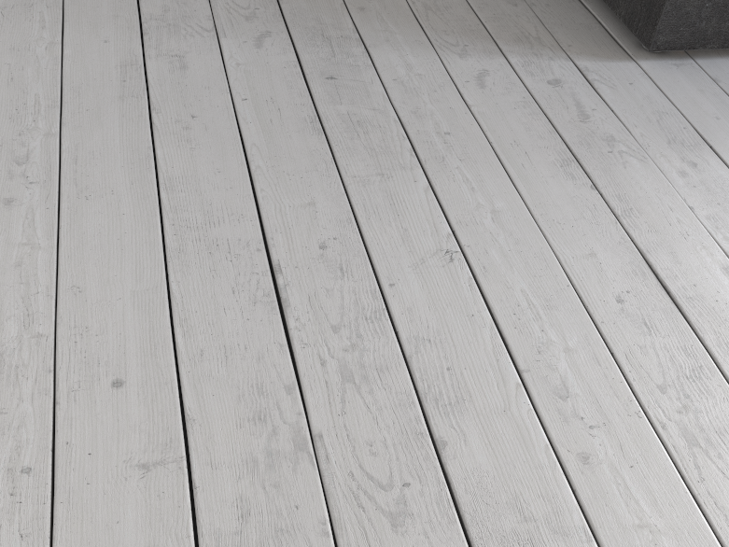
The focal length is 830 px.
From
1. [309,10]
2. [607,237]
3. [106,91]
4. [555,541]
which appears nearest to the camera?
[555,541]

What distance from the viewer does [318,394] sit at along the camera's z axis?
4.13 feet

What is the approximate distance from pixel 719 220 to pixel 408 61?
0.81 m

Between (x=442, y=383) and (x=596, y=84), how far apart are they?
1041mm

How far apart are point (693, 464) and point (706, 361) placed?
218 millimetres

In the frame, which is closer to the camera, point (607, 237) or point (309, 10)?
point (607, 237)

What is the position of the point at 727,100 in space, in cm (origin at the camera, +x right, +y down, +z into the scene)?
(90, -43, 200)

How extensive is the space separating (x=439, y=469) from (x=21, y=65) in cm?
128

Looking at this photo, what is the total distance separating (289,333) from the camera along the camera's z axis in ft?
4.39

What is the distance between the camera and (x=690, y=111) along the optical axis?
1945 mm

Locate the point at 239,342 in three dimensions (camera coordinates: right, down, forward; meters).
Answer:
(-0.20, 0.11, 1.32)

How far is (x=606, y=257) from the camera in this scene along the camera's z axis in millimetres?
1540

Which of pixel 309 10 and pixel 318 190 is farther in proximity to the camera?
pixel 309 10

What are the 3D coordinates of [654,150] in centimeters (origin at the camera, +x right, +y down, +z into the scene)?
(65, -27, 181)

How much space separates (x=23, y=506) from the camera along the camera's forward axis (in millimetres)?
1096

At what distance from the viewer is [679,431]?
1268mm

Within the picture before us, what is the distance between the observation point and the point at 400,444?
121cm

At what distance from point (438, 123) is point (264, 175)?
1.40ft

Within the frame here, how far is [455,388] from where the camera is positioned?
50.7 inches

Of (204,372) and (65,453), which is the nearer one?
(65,453)

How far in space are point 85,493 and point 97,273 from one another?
41 centimetres

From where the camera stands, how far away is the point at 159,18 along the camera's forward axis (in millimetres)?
2015

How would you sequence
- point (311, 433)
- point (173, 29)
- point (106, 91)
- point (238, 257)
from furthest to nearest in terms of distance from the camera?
1. point (173, 29)
2. point (106, 91)
3. point (238, 257)
4. point (311, 433)
